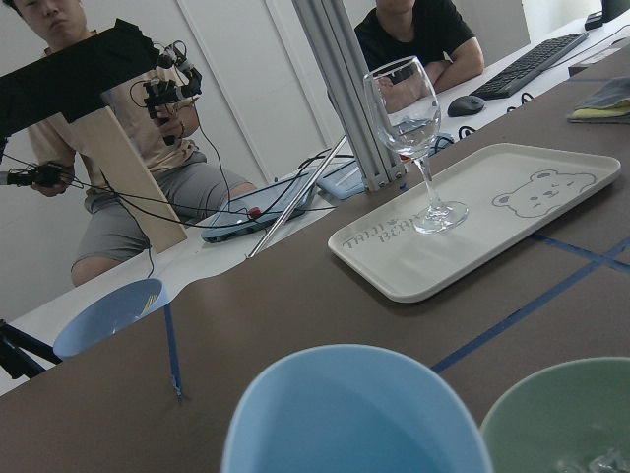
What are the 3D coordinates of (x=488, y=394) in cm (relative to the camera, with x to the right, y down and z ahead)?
(12.6, 11.3, 33.2)

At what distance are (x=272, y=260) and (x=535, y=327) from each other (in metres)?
0.39

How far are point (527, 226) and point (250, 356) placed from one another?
0.33m

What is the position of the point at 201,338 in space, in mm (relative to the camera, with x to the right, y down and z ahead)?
(-141, 123, 565)

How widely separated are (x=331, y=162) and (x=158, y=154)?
2.473ft

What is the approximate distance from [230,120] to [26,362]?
2009mm

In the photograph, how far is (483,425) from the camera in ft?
0.81

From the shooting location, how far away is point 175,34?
2299mm

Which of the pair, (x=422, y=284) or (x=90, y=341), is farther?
(x=90, y=341)

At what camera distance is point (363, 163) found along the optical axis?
0.71 metres

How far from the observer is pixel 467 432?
16.3cm

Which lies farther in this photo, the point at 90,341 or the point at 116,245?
the point at 116,245

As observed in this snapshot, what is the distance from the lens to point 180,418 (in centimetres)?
44.9

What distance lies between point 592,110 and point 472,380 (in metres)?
0.50

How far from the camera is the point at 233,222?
112.4cm

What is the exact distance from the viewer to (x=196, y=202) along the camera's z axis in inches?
58.36

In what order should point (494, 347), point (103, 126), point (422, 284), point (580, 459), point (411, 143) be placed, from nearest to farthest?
point (580, 459) < point (494, 347) < point (422, 284) < point (411, 143) < point (103, 126)

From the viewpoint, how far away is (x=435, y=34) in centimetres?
152.9

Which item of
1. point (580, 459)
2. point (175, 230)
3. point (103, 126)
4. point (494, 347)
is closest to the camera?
point (580, 459)

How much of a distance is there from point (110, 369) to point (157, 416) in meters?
0.16

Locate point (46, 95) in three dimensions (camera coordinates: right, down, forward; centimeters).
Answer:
(-62.6, -33.6, 106.4)

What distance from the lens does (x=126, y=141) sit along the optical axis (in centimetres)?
115.5

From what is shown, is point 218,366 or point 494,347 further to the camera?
point 218,366
